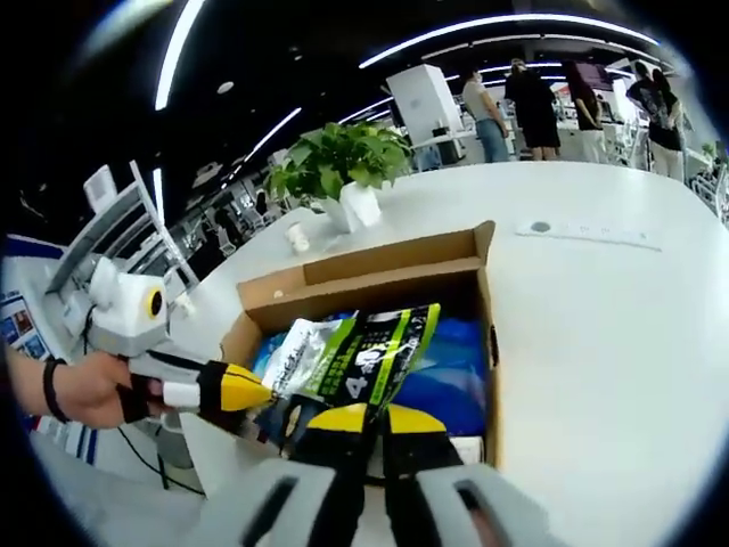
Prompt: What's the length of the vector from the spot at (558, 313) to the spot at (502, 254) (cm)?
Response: 14.2

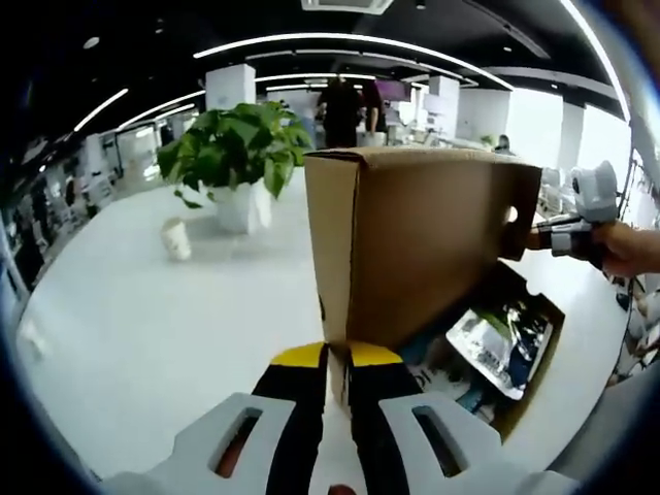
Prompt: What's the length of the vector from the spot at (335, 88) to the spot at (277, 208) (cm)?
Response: 238.0

